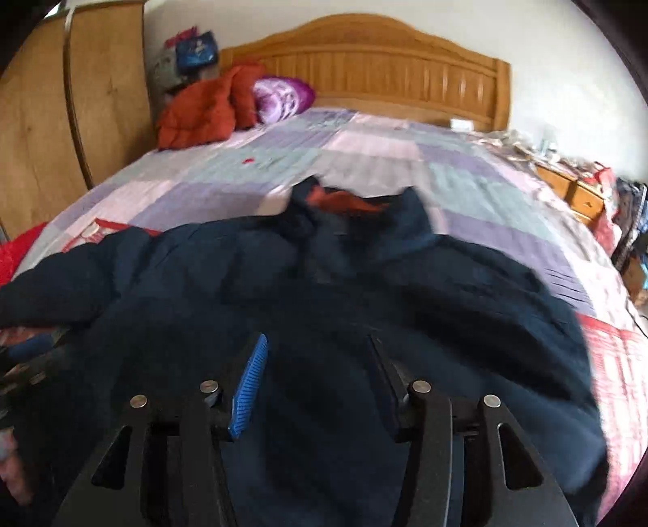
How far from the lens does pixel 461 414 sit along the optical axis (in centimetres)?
6.4

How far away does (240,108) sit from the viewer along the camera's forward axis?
0.93 m

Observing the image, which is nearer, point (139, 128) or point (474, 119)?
point (474, 119)

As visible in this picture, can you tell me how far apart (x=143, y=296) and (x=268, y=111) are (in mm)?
1108

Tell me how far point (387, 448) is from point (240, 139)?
3.522 ft

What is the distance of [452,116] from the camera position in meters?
1.13

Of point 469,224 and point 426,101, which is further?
point 426,101

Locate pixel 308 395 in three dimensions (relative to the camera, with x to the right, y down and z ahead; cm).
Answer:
(-0.6, 8.5, 15.9)

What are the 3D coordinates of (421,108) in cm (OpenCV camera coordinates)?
(63.8, -99.8, 117.3)

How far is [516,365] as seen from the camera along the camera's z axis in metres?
0.15

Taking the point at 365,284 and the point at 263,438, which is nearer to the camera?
the point at 263,438

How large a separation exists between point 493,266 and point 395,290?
5.43 inches

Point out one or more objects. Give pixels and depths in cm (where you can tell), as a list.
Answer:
- large navy jacket (365, 292): 22.7 cm
- wooden headboard (385, 69): 108.0 cm
- lilac patchwork quilt (365, 154): 66.2 cm
- purple pillow (284, 97): 103.1 cm
- wardrobe (61, 101)
- orange padded jacket (203, 110): 87.9 cm

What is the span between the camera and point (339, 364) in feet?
0.58

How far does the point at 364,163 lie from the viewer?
59.9 cm

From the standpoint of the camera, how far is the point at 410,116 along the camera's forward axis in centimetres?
122.9

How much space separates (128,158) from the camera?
140.3cm

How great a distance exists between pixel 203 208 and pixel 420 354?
1.495 ft
